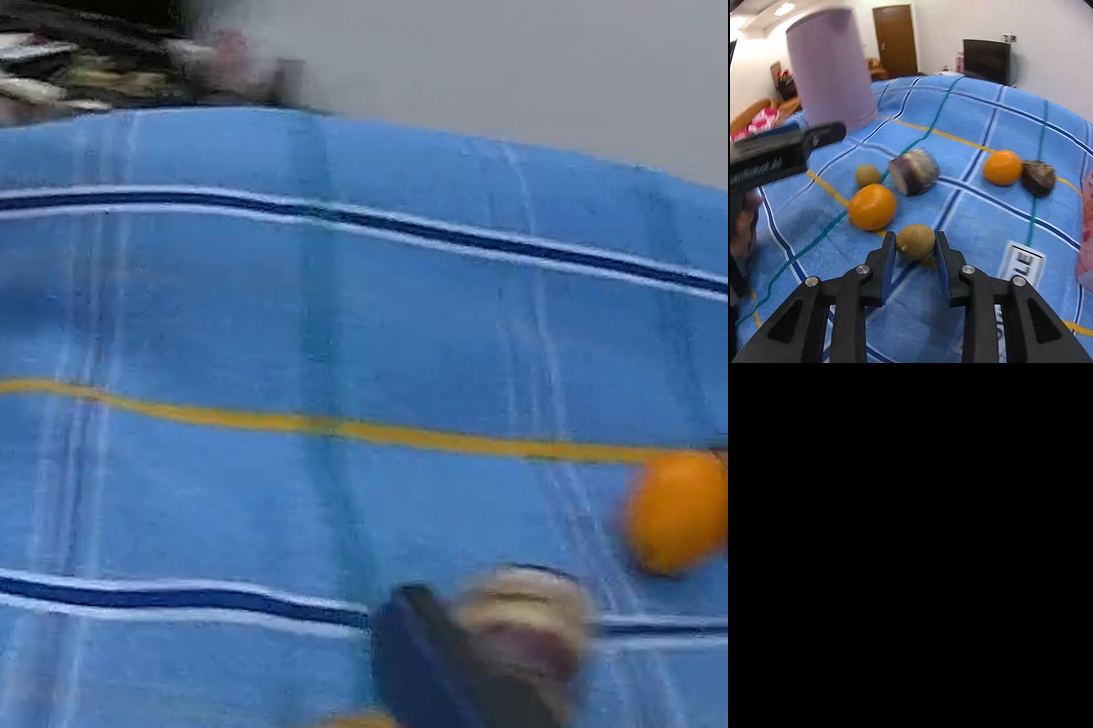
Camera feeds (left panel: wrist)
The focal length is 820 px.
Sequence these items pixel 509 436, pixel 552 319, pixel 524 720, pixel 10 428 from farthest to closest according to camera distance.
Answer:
pixel 552 319, pixel 509 436, pixel 10 428, pixel 524 720

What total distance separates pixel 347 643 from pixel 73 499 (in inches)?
3.29

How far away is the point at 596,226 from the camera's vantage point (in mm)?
328

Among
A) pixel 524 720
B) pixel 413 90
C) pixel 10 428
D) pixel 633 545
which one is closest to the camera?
pixel 524 720

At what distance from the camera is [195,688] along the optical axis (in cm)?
16.9

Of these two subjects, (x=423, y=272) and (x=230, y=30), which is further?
(x=230, y=30)

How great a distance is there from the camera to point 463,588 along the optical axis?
0.709ft

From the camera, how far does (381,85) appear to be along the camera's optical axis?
1.551 m

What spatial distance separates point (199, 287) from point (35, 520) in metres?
0.103

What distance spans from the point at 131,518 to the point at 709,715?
0.172 m

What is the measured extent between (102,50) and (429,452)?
164.7cm

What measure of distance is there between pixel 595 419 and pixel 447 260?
0.079 m

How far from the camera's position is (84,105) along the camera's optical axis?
1.423 metres

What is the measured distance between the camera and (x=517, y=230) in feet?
1.032

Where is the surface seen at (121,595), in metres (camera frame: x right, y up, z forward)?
(-0.057, -0.057, 0.185)

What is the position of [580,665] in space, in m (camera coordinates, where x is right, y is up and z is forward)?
(0.052, -0.064, 0.168)

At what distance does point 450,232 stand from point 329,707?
18.5 cm

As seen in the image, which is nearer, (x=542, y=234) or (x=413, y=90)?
(x=542, y=234)

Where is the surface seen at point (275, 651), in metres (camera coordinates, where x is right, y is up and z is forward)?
(-0.018, -0.067, 0.182)

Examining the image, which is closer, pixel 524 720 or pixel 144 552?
pixel 524 720

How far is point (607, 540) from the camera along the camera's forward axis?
0.247m

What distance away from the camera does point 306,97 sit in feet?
5.396

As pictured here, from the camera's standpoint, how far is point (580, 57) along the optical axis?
52.55 inches
